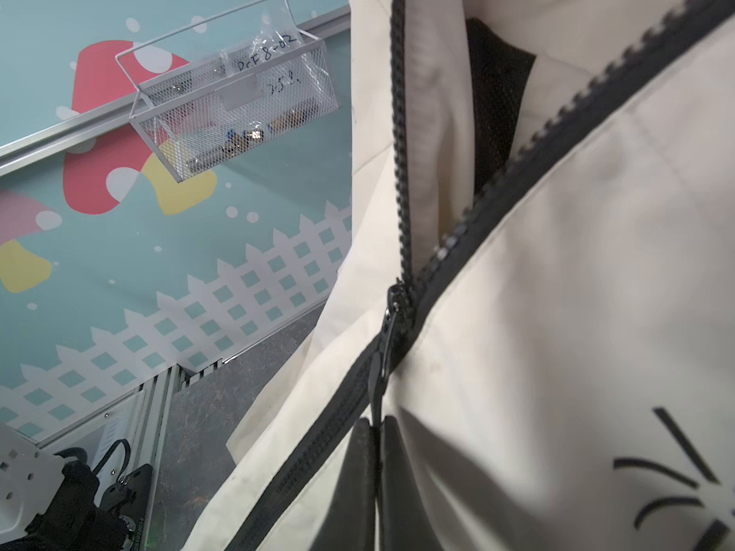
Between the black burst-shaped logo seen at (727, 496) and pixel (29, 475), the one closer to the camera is the black burst-shaped logo seen at (727, 496).
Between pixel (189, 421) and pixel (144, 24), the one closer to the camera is pixel (144, 24).
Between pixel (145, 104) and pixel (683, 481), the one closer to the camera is pixel (683, 481).
